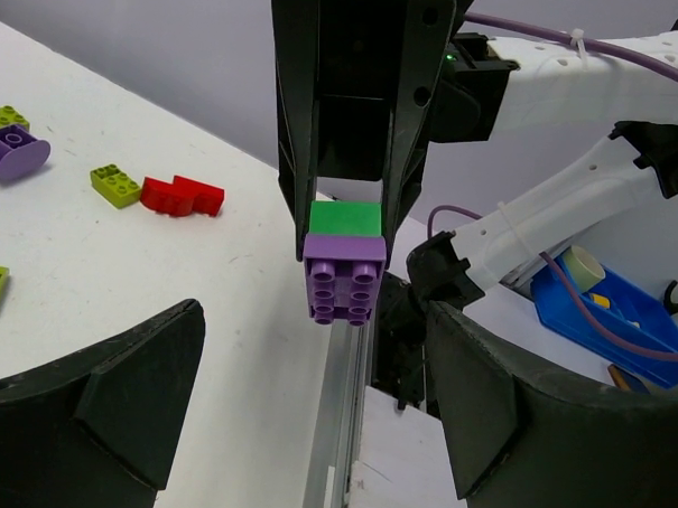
tool tip to the small purple plastic brick at pixel (x=9, y=152) along axis (cm) = 26.4
the yellow-green brick at pixel (x=111, y=182) approach depth from the gripper tips (cm) = 29.4
the small purple plastic brick at pixel (x=9, y=152) left-right relation to gripper = left
sideways move to the yellow-green brick at pixel (x=111, y=182) (cm) = 24.0 to the left
